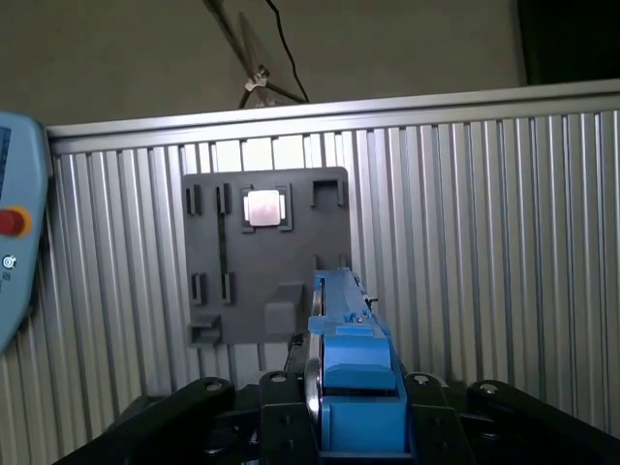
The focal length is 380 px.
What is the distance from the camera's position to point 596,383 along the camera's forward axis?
1.579 ft

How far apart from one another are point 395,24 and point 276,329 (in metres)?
1.222

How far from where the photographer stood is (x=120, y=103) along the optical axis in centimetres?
127.1

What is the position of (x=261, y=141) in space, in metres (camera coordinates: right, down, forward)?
(-0.063, -0.116, 0.474)

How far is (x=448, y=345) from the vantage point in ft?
1.580

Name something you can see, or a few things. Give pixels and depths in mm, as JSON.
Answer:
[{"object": "grey tray", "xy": [266, 281], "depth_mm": 476}, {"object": "square chip", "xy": [264, 208], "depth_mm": 456}]

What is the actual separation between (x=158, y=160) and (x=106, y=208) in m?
0.092

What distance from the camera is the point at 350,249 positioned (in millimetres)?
472

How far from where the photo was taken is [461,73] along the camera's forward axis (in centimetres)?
122.8

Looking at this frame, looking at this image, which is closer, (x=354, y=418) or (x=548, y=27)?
(x=354, y=418)

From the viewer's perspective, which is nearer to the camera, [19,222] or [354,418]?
[354,418]

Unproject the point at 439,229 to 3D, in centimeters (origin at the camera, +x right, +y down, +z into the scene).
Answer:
(16.0, -0.7, 47.5)

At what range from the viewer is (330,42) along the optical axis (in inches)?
48.75

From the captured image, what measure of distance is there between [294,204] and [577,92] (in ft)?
1.235

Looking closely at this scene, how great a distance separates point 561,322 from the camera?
1.565ft

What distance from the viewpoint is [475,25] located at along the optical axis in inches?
48.37

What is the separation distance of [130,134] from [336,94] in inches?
34.89

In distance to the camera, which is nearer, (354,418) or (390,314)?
(354,418)
